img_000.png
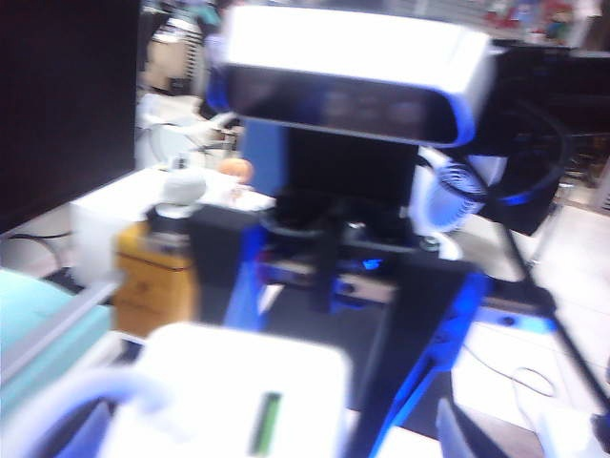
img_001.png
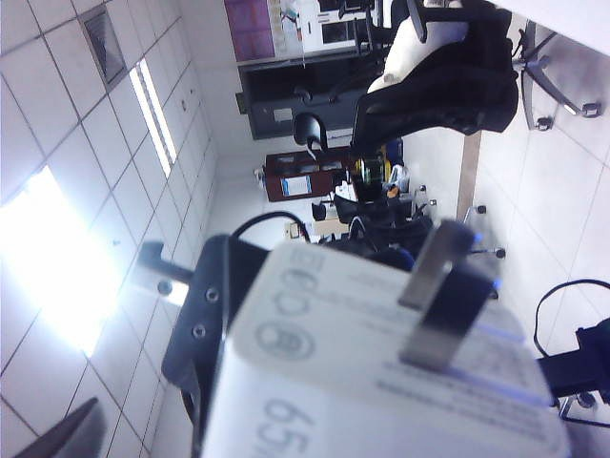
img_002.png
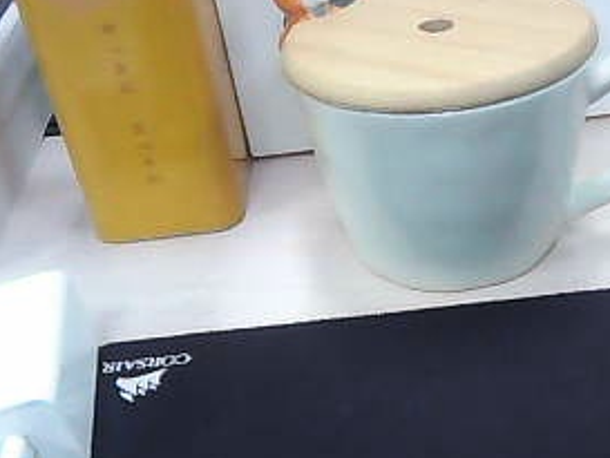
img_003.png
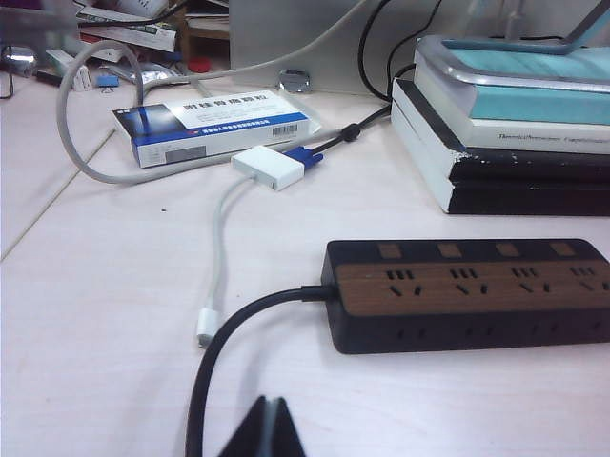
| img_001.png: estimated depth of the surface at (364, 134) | 1822 millimeters |
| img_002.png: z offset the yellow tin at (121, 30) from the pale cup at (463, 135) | 55 millimeters |
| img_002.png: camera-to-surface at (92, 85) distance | 377 millimeters |
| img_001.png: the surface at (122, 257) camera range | 3583 millimeters |
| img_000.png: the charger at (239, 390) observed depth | 86 millimeters |
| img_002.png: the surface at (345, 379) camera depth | 322 millimeters |
